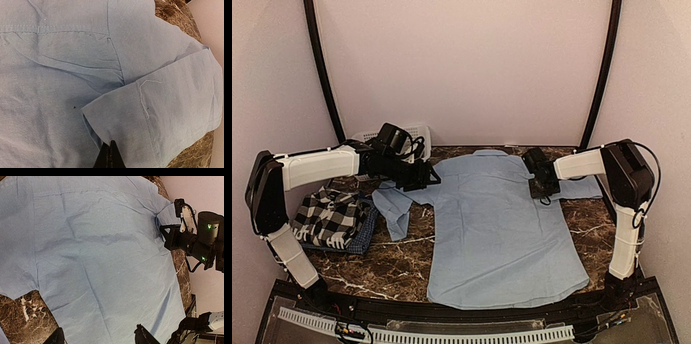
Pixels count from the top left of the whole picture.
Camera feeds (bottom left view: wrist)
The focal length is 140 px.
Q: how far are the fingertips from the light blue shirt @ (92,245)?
19.2 centimeters.
